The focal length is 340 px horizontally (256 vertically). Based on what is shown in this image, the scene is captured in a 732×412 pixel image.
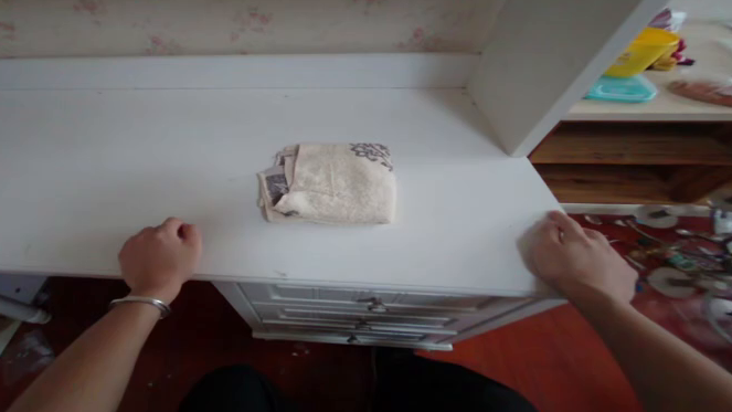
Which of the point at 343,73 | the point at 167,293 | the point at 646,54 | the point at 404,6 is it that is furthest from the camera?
the point at 646,54

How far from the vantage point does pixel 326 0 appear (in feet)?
1.890

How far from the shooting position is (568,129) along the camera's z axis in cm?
116.5

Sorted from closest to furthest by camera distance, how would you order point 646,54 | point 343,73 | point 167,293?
1. point 167,293
2. point 343,73
3. point 646,54

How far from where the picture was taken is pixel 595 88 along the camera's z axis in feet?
3.267

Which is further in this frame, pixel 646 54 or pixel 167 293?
pixel 646 54

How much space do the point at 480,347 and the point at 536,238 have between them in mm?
895

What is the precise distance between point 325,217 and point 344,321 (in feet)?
1.321

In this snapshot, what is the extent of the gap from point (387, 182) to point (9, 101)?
95.1 cm

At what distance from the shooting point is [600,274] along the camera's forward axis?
456 mm

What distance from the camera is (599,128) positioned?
1222 mm

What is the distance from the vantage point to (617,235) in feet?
5.321

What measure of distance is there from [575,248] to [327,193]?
0.973 ft

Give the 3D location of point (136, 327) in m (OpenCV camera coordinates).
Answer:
(-0.220, 0.156, 0.310)

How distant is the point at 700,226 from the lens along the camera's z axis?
1.622 metres

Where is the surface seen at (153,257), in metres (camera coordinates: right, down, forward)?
(-0.255, 0.085, 0.380)

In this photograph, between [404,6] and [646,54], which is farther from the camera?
[646,54]

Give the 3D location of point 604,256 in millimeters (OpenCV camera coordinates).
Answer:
(260, 69, 478)

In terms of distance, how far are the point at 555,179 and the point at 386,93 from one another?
111.0 centimetres

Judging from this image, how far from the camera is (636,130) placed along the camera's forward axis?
1.302 metres

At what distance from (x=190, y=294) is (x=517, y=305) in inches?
33.36

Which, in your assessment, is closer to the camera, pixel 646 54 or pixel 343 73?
pixel 343 73

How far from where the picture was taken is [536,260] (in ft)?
1.588
